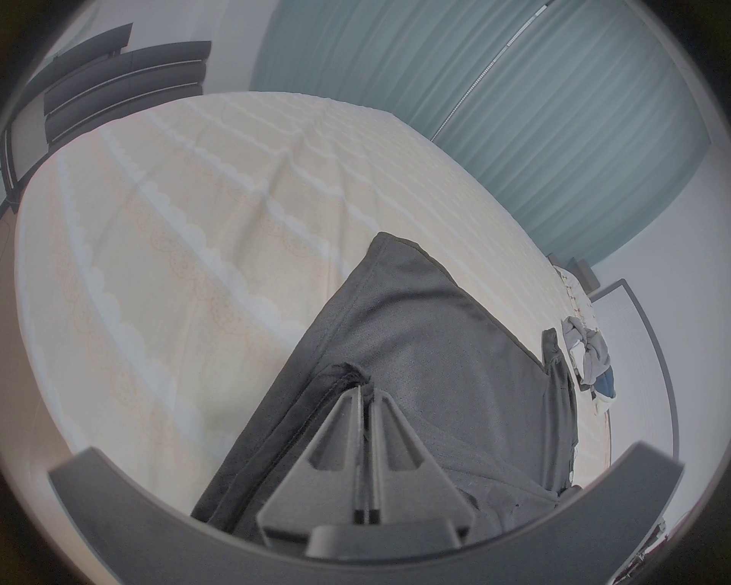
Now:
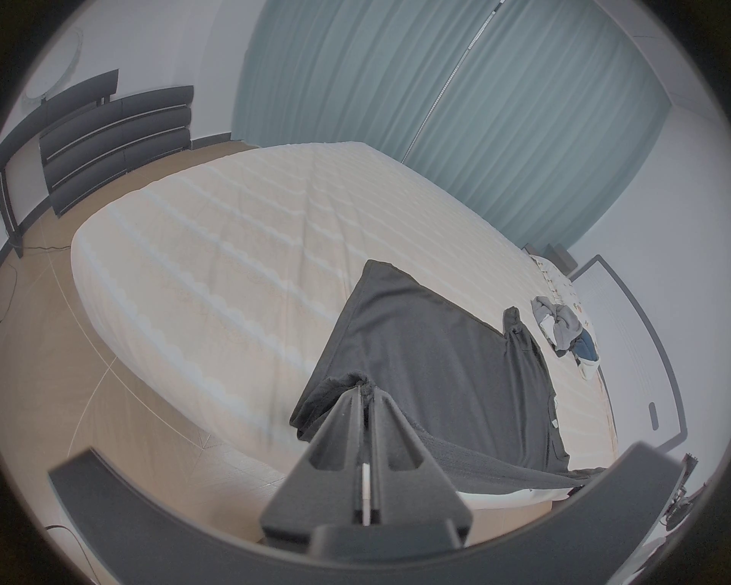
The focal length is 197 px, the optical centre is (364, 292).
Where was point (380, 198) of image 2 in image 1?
[405, 162]
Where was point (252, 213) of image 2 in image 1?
[211, 147]
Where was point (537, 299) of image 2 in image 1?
[568, 320]
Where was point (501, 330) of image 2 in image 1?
[541, 359]
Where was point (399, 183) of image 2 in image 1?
[428, 156]
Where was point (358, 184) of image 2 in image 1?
[378, 142]
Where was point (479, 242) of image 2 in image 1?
[514, 241]
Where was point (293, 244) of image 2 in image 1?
[253, 190]
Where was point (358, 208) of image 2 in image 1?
[374, 164]
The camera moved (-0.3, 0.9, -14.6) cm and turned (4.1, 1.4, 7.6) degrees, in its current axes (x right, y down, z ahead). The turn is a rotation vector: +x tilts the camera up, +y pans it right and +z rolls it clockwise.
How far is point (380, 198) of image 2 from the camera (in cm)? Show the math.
Match in image 1: (405, 162)
Lens distortion: too large to triangulate
Depth ≈ 57.5 cm
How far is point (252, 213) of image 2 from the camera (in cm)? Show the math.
Match in image 1: (211, 147)
Lens distortion: too large to triangulate
Depth ≈ 31.4 cm
